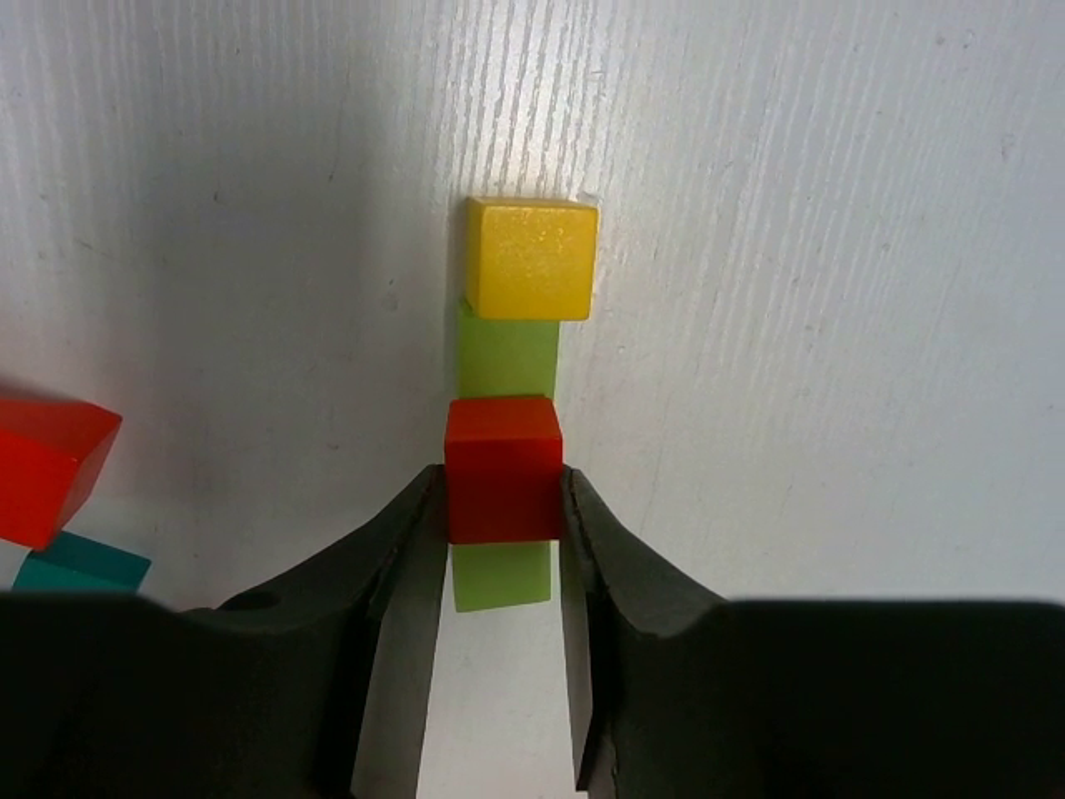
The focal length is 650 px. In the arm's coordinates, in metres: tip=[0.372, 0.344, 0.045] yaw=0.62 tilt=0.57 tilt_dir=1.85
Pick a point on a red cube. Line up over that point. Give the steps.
Red cube: pixel (505, 440)
Going straight down, the gripper lands at: (505, 481)
Gap right in the picture ≈ -0.001 m
Gap up in the picture ≈ 0.014 m
Picture right, in the arm's axes = (cos(yaw), sin(yaw)) = (cos(0.62), sin(0.62)) = (0.814, 0.581)
Picture up, in the arm's axes = (-sin(yaw), cos(yaw)) = (-0.581, 0.814)
Move = gap right * picture right + gap up * picture up = -0.001 * (0.814, 0.581) + 0.014 * (-0.581, 0.814) = (-0.009, 0.011) m
Target = tip + move = (0.372, 0.344) + (-0.009, 0.011) = (0.363, 0.355) m
Distance to move = sqrt((-0.009)^2 + 0.011^2) = 0.014 m
Lined up to begin with (within 0.02 m)? 0.014 < 0.02, so yes
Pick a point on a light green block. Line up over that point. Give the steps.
Light green block: pixel (508, 358)
Going straight down, the gripper lands at: (505, 481)
Gap right in the picture ≈ 0.004 m
Gap up in the picture ≈ 0.024 m
Picture right, in the arm's axes = (cos(yaw), sin(yaw)) = (cos(0.62), sin(0.62)) = (0.814, 0.581)
Picture up, in the arm's axes = (-sin(yaw), cos(yaw)) = (-0.581, 0.814)
Move = gap right * picture right + gap up * picture up = 0.004 * (0.814, 0.581) + 0.024 * (-0.581, 0.814) = (-0.011, 0.022) m
Target = tip + move = (0.372, 0.344) + (-0.011, 0.022) = (0.361, 0.366) m
Distance to move = sqrt((-0.011)^2 + 0.022^2) = 0.025 m
Lined up to begin with (within 0.02 m)? 0.025 >= 0.02, so no
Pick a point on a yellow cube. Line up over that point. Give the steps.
Yellow cube: pixel (530, 267)
Going straight down, the gripper lands at: (505, 481)
Gap right in the picture ≈ 0.007 m
Gap up in the picture ≈ 0.048 m
Picture right, in the arm's axes = (cos(yaw), sin(yaw)) = (cos(0.62), sin(0.62)) = (0.814, 0.581)
Picture up, in the arm's axes = (-sin(yaw), cos(yaw)) = (-0.581, 0.814)
Move = gap right * picture right + gap up * picture up = 0.007 * (0.814, 0.581) + 0.048 * (-0.581, 0.814) = (-0.022, 0.043) m
Target = tip + move = (0.372, 0.344) + (-0.022, 0.043) = (0.350, 0.387) m
Distance to move = sqrt((-0.022)^2 + 0.043^2) = 0.048 m
Lined up to begin with (within 0.02 m)? 0.048 >= 0.02, so no
